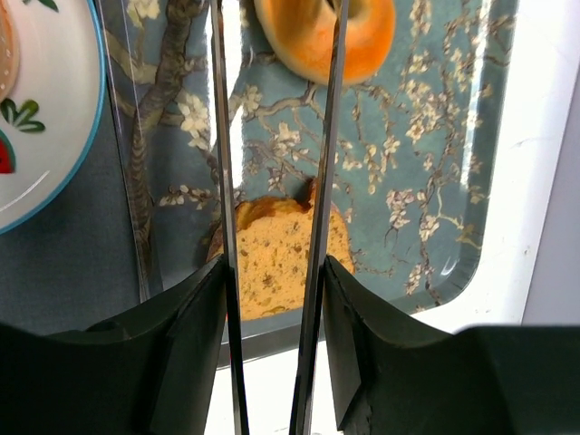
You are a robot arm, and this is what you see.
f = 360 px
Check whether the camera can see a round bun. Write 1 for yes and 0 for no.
1
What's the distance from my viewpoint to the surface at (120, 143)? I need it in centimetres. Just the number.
20.6
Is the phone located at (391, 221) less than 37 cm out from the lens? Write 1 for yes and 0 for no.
can't see any phone
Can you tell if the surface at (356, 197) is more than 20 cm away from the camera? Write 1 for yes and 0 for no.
1
